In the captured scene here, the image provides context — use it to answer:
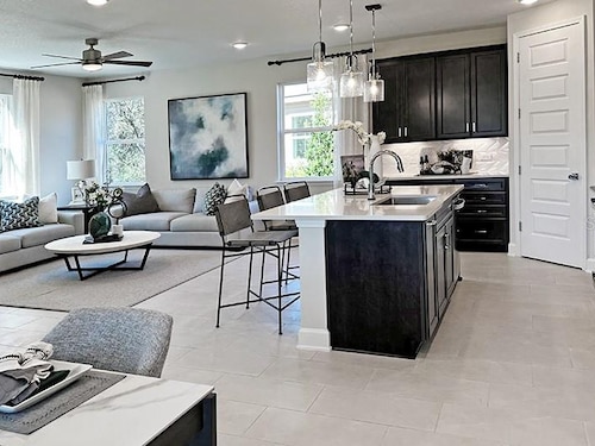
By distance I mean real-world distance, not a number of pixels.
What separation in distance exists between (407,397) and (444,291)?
144 cm

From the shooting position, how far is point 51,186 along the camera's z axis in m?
8.89

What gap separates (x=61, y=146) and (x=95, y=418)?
883 centimetres

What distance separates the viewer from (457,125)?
701 centimetres

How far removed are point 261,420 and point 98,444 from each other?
1.71 metres

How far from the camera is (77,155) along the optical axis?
9.42 meters

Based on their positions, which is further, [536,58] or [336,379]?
[536,58]

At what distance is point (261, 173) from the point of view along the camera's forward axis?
847 cm

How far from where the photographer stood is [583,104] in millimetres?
5614

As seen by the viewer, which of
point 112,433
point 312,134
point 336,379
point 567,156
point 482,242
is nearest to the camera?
point 112,433

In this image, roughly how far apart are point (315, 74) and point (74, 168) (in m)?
5.53

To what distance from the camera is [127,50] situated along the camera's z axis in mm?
7410

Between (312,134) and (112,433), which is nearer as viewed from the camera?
(112,433)

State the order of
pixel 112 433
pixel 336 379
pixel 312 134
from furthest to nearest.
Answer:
1. pixel 312 134
2. pixel 336 379
3. pixel 112 433

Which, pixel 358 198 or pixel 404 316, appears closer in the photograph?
pixel 404 316

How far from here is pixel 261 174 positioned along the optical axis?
8.47 m

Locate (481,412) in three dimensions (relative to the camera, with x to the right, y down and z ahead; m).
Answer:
(0.85, 0.88, 2.64)

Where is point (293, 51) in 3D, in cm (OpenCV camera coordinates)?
(-6, -242, 794)

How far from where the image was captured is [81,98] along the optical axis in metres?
9.40

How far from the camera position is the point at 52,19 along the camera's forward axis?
5720 millimetres

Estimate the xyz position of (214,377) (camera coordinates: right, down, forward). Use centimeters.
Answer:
(-46, 87, 315)

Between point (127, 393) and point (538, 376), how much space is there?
252 cm

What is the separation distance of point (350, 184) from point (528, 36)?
2.76 meters
